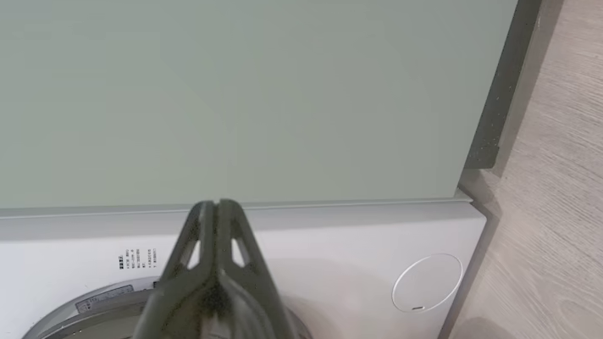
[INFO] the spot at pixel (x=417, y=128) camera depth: 562 mm.
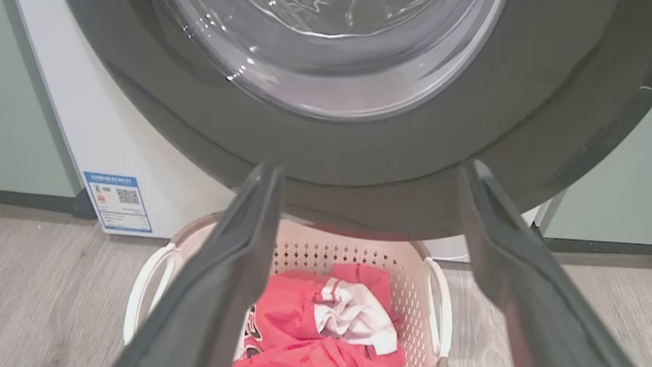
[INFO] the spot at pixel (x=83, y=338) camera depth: 614 mm.
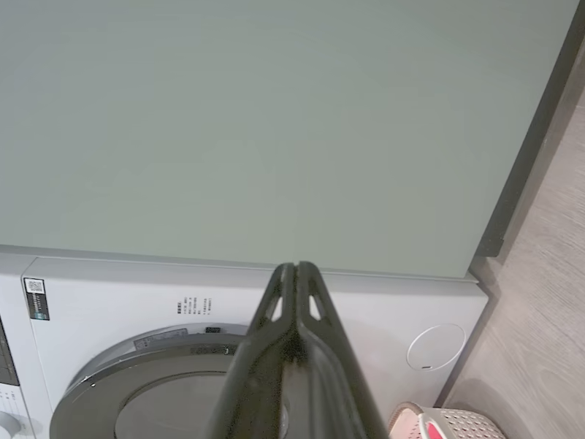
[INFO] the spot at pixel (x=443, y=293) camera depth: 597 mm.
